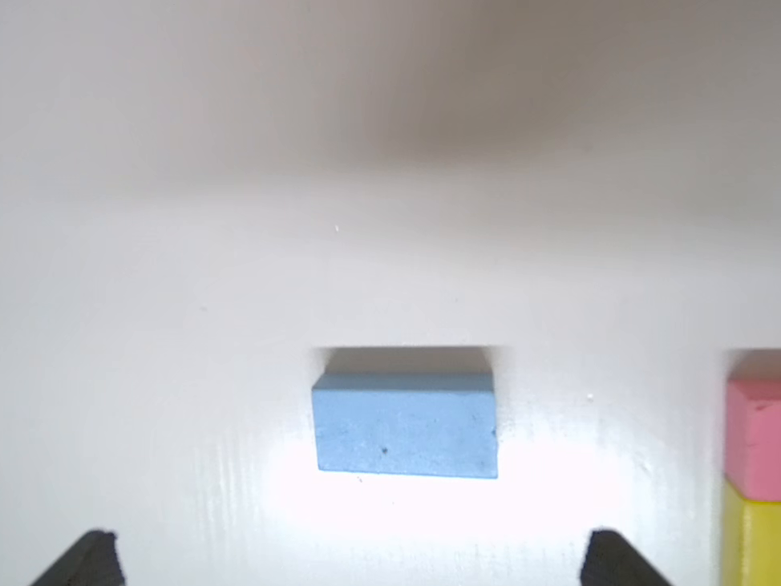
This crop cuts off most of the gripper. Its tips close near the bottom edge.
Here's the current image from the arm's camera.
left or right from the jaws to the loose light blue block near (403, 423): Right
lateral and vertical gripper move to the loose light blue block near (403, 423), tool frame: Right: 2 cm, then down: 3 cm
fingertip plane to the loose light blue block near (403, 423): 7 cm
